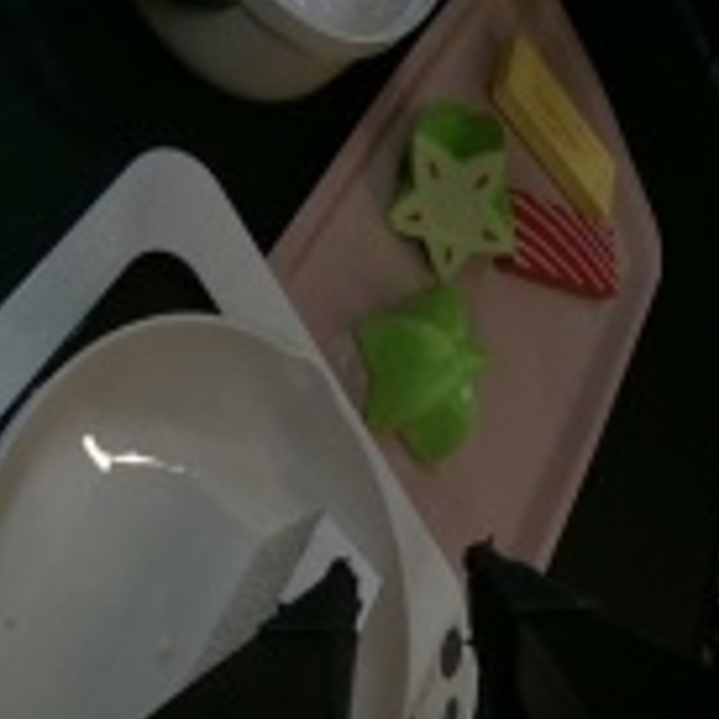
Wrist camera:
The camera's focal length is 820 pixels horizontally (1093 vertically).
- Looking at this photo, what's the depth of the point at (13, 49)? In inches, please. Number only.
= 9.0
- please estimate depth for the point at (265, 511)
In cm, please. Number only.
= 22.5
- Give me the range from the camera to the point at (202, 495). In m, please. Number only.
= 0.217
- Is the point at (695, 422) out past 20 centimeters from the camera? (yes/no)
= Yes.
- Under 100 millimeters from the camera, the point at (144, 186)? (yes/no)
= No.
